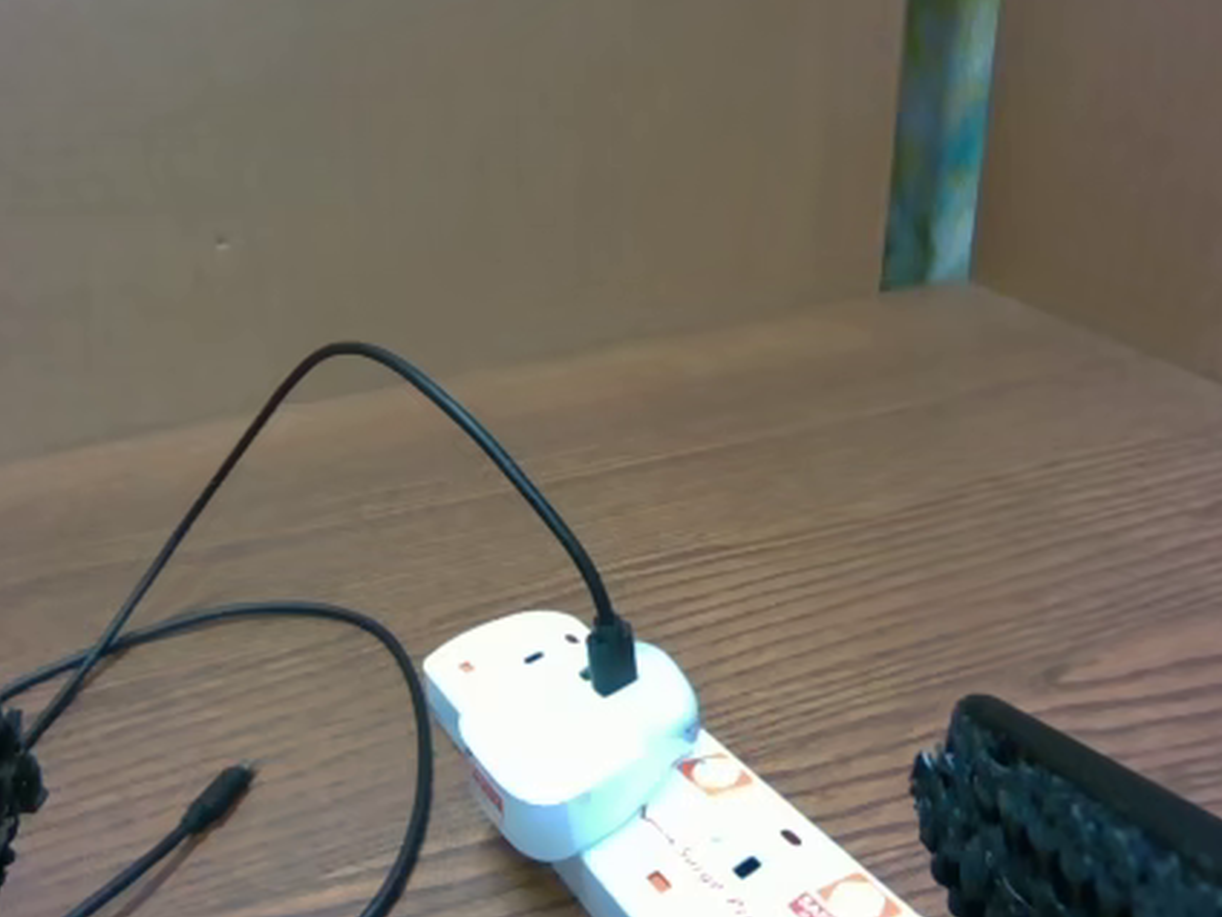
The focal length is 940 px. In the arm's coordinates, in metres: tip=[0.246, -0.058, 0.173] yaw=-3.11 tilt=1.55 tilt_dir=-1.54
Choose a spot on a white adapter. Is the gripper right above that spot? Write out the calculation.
White adapter: pixel (557, 719)
Going straight down, the gripper lands: below the picture
Offset right in the picture ≈ 0.006 m
Offset up in the picture ≈ 0.136 m
Picture right, in the arm's axes = (cos(yaw), sin(yaw)) = (cos(-3.11), sin(-3.11)) = (-1.000, -0.032)
Picture up, in the arm's axes = (-sin(yaw), cos(yaw)) = (0.032, -1.000)
Move = offset right · picture right + offset up · picture up = 0.006 · (-1.000, -0.032) + 0.136 · (0.032, -1.000) = (-0.002, -0.136) m
New position = tip + move = (0.246, -0.058) + (-0.002, -0.136) = (0.244, -0.194) m
Distance to move = √((-0.002)² + (-0.136)²) = 0.136 m
Lined up (within 0.02 m)? 0.136 ≥ 0.02, so no
